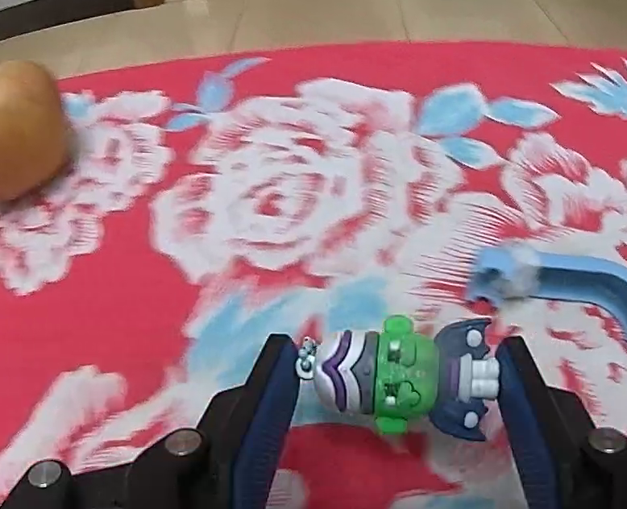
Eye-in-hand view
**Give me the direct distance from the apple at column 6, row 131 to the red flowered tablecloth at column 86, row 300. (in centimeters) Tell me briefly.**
8 cm or so.

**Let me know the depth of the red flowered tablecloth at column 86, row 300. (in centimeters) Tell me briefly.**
18 cm or so.

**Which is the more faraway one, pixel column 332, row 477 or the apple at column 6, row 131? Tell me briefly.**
The apple at column 6, row 131, it's more distant.

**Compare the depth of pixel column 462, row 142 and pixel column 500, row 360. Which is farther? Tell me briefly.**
Pixel column 462, row 142, by depth.

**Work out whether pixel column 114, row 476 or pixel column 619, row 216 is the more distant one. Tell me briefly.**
Pixel column 619, row 216 is the more distant one.

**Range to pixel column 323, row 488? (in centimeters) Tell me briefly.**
That's 14 cm.

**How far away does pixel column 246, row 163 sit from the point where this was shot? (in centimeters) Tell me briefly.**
About 22 cm from the camera.

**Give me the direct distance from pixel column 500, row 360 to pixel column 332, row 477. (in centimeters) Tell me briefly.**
Looks like 6 cm.

